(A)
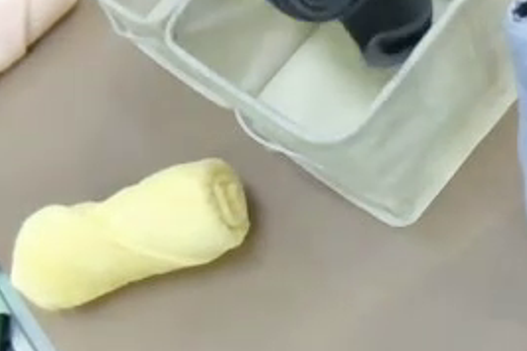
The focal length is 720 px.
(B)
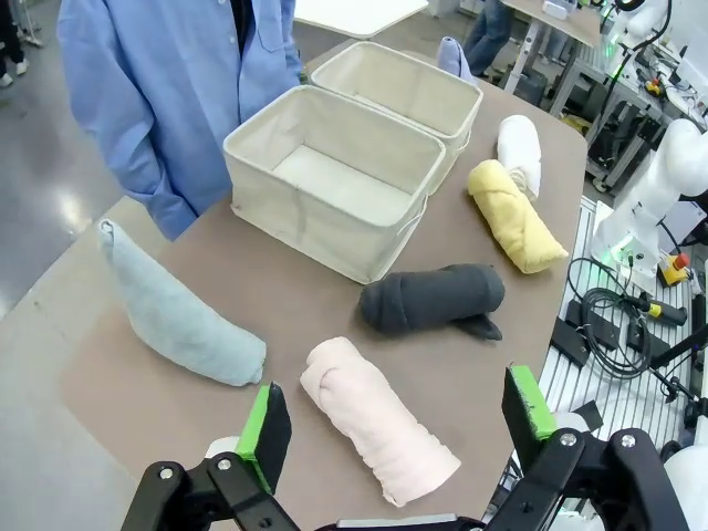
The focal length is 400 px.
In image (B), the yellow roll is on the right.
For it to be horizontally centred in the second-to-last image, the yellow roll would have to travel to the right.
